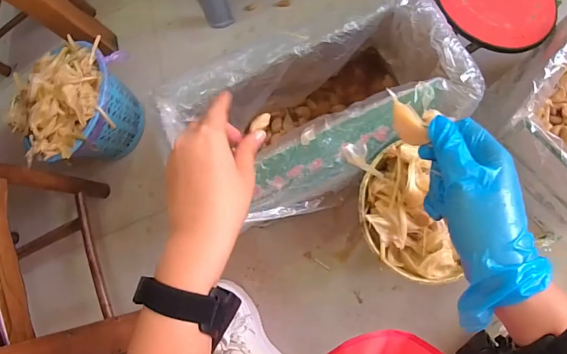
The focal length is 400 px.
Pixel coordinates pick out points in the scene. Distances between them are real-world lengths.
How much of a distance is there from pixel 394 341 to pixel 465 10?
0.52m

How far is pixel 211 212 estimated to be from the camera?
0.964ft

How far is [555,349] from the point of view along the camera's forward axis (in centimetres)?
19.2

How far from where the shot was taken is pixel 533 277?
201 mm

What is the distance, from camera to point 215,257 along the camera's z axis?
0.29 meters

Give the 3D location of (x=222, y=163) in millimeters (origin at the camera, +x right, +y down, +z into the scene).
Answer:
(-47, -10, 309)

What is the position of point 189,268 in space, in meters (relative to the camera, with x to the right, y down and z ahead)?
(-0.070, 0.066, 0.284)

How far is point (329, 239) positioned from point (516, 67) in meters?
0.48

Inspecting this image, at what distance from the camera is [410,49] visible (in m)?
0.56

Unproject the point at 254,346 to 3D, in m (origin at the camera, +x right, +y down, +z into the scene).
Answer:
(-0.060, 0.313, 0.702)

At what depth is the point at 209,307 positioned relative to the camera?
0.28 m

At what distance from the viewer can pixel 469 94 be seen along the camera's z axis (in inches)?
19.30

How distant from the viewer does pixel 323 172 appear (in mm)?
573

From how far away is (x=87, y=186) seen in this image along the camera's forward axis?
32.33 inches
